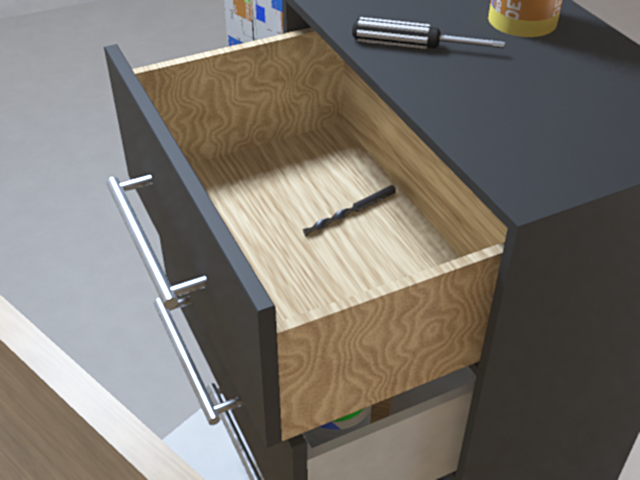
distance camera the screwdriver near (408, 34)
Report lengths in cm. Spell it out.
Sixty-eight centimetres

How far does the camera sit from point (359, 474) in cm? Spell it out.
Sixty-seven centimetres

Point (528, 41) — depth in cm? Spell it out.
Seventy centimetres

